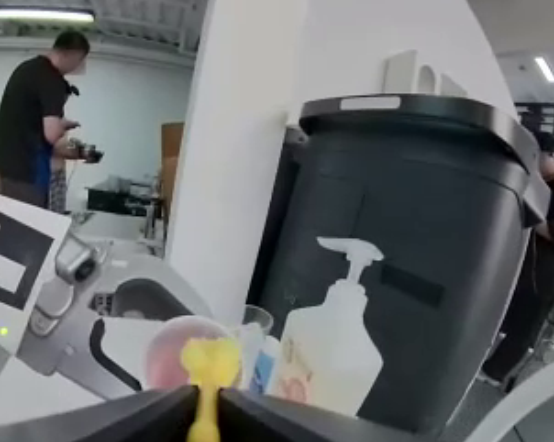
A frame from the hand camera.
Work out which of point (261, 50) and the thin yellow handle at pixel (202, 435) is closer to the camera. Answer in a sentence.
Looking at point (261, 50) and the thin yellow handle at pixel (202, 435), the camera sits closer to the thin yellow handle at pixel (202, 435).
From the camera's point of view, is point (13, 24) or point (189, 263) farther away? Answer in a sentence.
Out of point (189, 263) and point (13, 24), the one further from the camera is point (13, 24).
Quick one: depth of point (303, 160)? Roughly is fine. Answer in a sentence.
Looking through the camera, point (303, 160) is about 760 mm away.
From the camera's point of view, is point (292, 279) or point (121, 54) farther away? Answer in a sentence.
Comparing how far point (121, 54) and point (292, 279) are from the camera, the farther is point (121, 54).
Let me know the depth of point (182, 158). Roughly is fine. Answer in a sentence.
From the viewpoint of this photo, point (182, 158) is 657 mm away.
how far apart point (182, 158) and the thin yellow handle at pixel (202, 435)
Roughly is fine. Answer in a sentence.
The straight-line distance between point (182, 158) and the thin yellow handle at pixel (202, 435) is 656 mm.
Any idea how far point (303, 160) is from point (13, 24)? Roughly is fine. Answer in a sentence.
Measured in 3D, the distance from point (303, 160) to point (13, 24) is 4184 mm.
